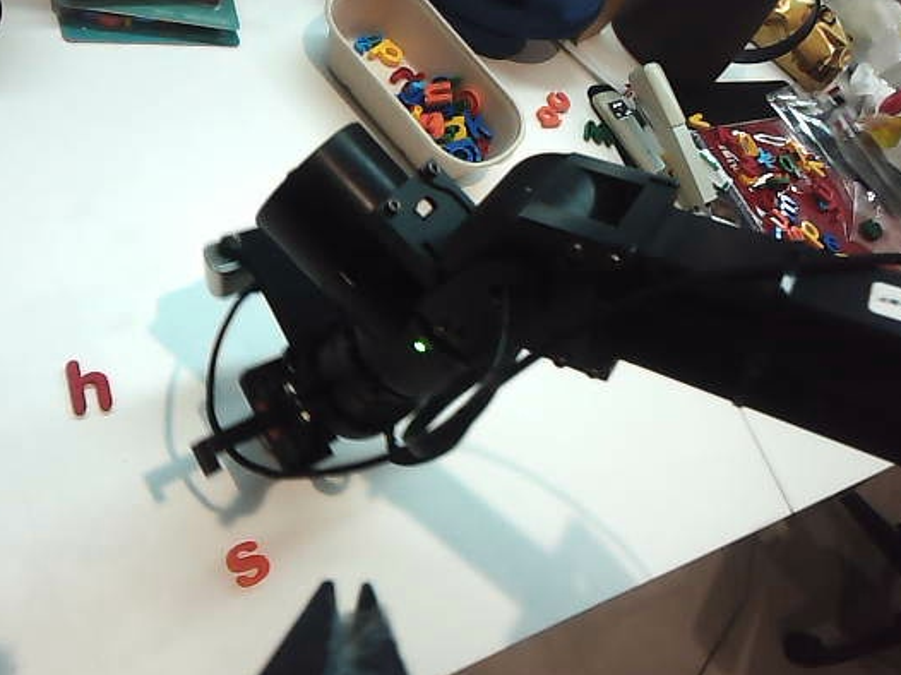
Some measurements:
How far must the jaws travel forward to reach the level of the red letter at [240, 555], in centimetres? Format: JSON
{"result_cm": 24.9}
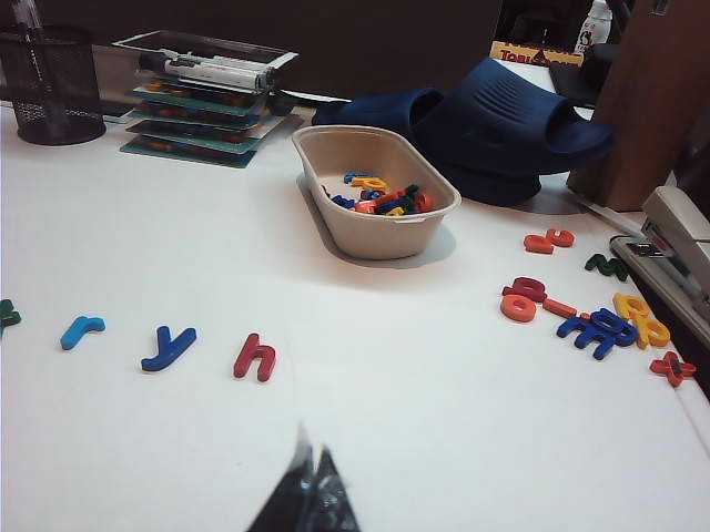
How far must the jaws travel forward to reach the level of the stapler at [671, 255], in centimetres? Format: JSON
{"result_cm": 29.9}
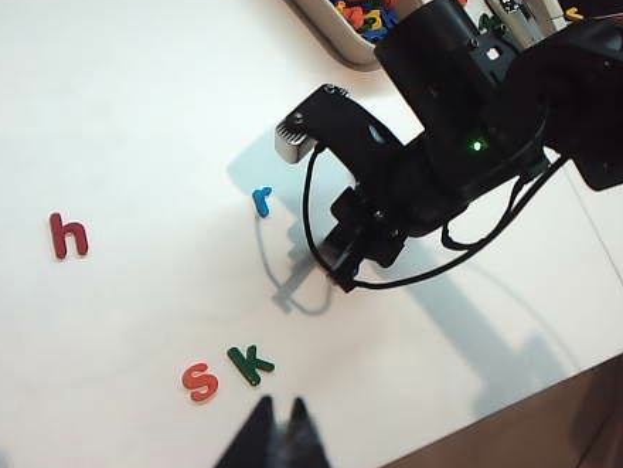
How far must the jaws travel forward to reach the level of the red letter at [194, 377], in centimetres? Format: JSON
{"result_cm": 24.7}
